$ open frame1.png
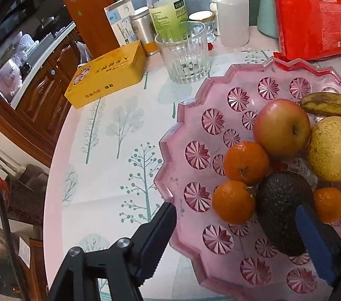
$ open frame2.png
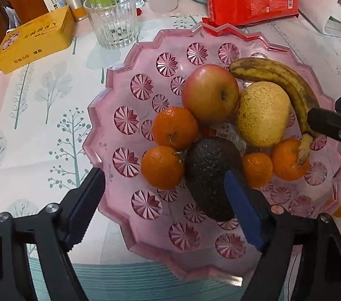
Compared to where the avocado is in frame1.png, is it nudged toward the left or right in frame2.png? Left.
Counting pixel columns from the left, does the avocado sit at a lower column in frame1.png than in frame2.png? No.
